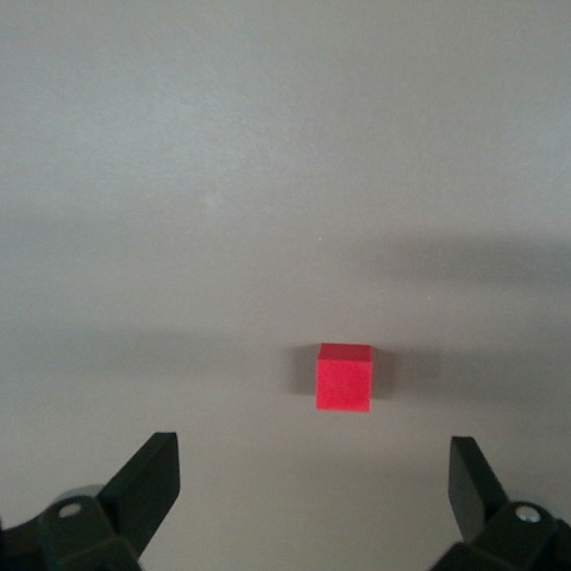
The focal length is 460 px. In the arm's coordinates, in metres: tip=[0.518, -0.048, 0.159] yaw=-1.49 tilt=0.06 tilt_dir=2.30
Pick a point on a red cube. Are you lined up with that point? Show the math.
Red cube: at (344, 365)
Spot straight below the gripper: (335, 369)
Error right in the image ≈ 0.005 m
Error up in the image ≈ 0.003 m
Image right, in the arm's axes = (cos(yaw), sin(yaw)) = (cos(-1.49), sin(-1.49)) = (0.081, -0.997)
Image up, in the arm's axes = (-sin(yaw), cos(yaw)) = (0.997, 0.081)
Move = error right × image right + error up × image up = 0.005 × (0.081, -0.997) + 0.003 × (0.997, 0.081) = (0.003, -0.005) m
Goal = tip + move = (0.518, -0.048) + (0.003, -0.005) = (0.521, -0.053) m
Length of the move = √(0.003² + (-0.005)²) = 0.006 m
Lined up (within 0.02 m)? 0.006 < 0.02, so yes
